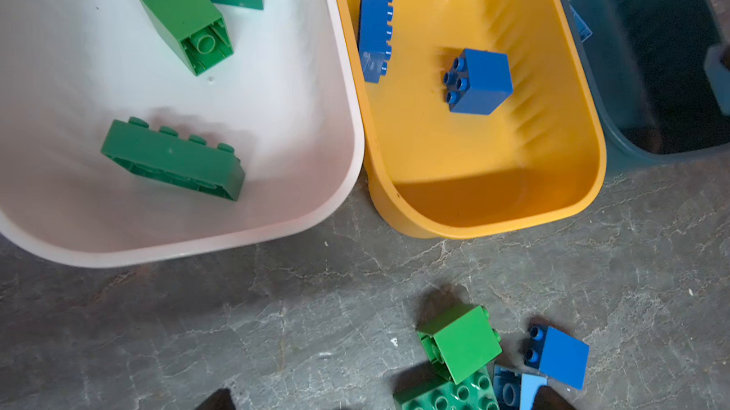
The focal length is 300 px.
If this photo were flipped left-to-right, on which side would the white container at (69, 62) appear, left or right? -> right
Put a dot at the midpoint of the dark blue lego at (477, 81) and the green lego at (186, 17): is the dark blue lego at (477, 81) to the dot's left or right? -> right
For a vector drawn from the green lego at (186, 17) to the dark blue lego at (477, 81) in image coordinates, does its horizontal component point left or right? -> right
